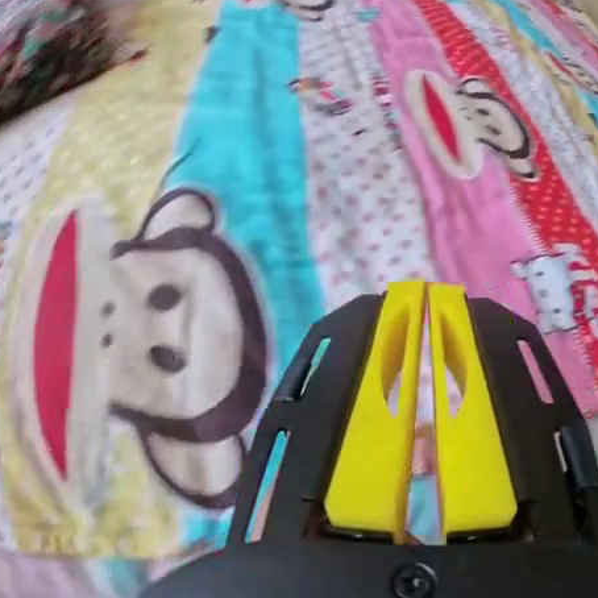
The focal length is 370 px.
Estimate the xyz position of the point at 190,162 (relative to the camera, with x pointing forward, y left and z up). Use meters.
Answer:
(0.313, 0.099, 0.113)

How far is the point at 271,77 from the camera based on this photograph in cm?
40.3

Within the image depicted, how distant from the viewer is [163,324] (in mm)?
249

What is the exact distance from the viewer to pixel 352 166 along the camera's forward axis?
35.0 cm

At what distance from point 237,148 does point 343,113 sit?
0.139 meters

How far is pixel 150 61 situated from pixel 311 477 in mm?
475

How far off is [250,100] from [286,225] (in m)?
0.174

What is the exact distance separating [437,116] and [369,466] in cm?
47.1

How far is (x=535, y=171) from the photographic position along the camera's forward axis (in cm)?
39.3

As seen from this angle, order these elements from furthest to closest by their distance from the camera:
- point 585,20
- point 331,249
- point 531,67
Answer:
point 585,20
point 531,67
point 331,249

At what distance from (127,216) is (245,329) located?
5.29 inches

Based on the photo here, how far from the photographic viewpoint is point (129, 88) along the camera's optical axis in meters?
0.355

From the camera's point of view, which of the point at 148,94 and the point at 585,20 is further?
the point at 585,20

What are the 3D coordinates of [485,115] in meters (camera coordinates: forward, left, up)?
(0.438, -0.246, 0.265)

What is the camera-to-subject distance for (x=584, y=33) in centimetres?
82.3

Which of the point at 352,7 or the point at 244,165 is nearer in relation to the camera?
the point at 244,165

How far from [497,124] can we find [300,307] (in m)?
0.404

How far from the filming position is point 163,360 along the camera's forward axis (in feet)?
0.782

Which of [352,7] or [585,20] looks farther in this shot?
[585,20]

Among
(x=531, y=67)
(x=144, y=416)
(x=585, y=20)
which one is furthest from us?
(x=585, y=20)

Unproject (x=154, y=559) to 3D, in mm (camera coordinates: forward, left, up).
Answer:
(195, 101, -153)

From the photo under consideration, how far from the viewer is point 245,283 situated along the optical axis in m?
0.262

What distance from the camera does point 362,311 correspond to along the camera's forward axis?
107 millimetres
